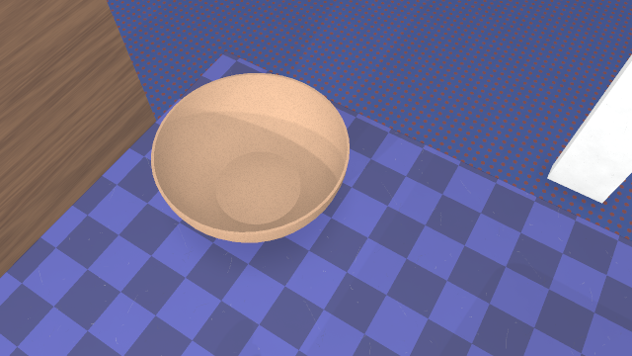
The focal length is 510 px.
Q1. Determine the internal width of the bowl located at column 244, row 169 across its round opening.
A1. 18 centimetres

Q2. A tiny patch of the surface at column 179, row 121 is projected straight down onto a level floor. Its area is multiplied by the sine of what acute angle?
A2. 13°

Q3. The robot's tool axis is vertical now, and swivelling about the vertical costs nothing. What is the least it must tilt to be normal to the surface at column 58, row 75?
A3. 90°

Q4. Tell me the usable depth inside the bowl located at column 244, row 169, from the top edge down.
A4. 7 centimetres

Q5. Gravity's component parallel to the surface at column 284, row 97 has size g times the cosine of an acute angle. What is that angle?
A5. 20°

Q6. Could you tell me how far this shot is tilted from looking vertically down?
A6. 32°

